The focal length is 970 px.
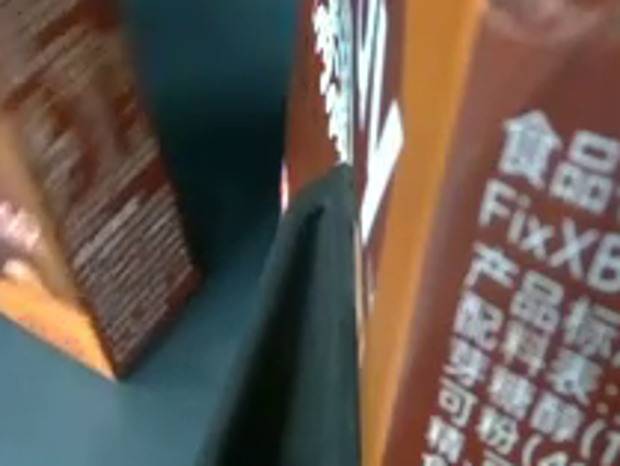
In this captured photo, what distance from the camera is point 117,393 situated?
0.289 metres

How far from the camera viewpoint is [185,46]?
379 mm

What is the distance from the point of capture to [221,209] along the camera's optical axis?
0.328 metres

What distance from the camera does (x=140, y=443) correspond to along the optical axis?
27.9 centimetres

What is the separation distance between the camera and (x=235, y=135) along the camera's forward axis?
34.8 centimetres

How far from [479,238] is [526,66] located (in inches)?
0.46

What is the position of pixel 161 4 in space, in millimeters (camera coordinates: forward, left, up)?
(395, 60, 92)

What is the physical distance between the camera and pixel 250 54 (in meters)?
0.371

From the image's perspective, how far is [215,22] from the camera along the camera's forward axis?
386 millimetres

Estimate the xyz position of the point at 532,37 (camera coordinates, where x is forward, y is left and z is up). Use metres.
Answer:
(0.046, -0.011, 0.009)

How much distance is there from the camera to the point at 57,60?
20.1 centimetres

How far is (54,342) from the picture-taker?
29.2 centimetres

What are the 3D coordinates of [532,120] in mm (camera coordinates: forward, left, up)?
(48, -11, 6)
